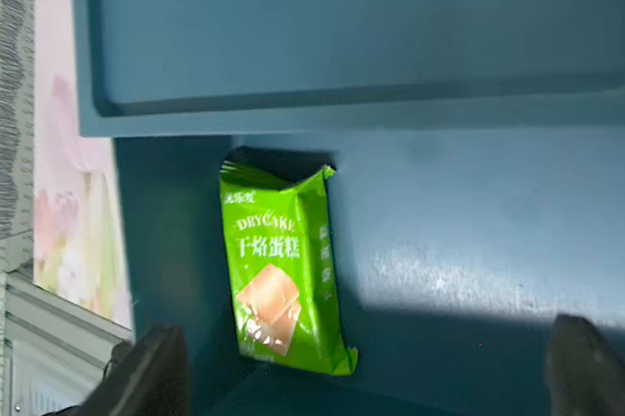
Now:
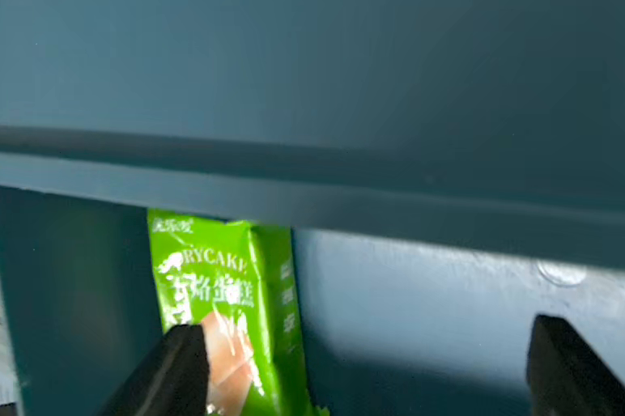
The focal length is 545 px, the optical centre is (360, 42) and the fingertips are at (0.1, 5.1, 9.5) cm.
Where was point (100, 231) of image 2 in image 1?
[187, 205]
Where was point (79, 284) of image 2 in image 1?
[172, 239]
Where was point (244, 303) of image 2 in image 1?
[292, 255]
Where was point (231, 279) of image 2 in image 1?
[282, 237]
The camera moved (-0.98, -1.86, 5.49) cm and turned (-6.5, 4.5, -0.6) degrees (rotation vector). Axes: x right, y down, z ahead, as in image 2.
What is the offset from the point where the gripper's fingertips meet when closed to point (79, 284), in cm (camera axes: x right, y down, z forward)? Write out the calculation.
Same point in image 1: (172, 239)
Lens distortion: small
Corrected for the turn = (172, 239) rotated by (6.5, -4.5, 0.6) degrees = (128, 174)
Parallax in y = 174 - 284 = -110 px
Pixels from centre = 174 - 42 = 132 px
Depth = (focal length * move down - pixels from centre * move ahead) / parallax = (545 * (-1.86) - 132 * 5.49) / (-110) = (-1013.7 - 724.68) / (-110) = -1738.38 / (-110) = 15.8 cm
Right of the camera ~ -8.2 cm
Down from the camera ~ 6.6 cm
From the fingertips = (right, down, depth) - fingertips = (-8.2, 6.6, 15.8) - (0.1, 5.1, 9.5) = (-8.3, 1.5, 6.3) cm
Is that point where the fingertips would close? no
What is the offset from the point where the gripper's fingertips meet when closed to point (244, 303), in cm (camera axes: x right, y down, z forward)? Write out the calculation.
Same point in image 1: (292, 255)
Lens distortion: small
Corrected for the turn = (292, 255) rotated by (6.5, -4.5, 0.6) degrees = (249, 188)
Parallax in y = 188 - 303 = -115 px
Pixels from centre = 188 - 42 = 146 px
Depth = (focal length * move down - pixels from centre * move ahead) / parallax = (545 * (-1.86) - 146 * 5.49) / (-115) = (-1013.7 - 801.54) / (-115) = -1815.24 / (-115) = 15.8 cm
Right of the camera ~ -3.3 cm
Down from the camera ~ 7.0 cm
From the fingertips = (right, down, depth) - fingertips = (-3.3, 7.0, 15.8) - (0.1, 5.1, 9.5) = (-3.4, 1.9, 6.3) cm
Is that point where the fingertips would close? no
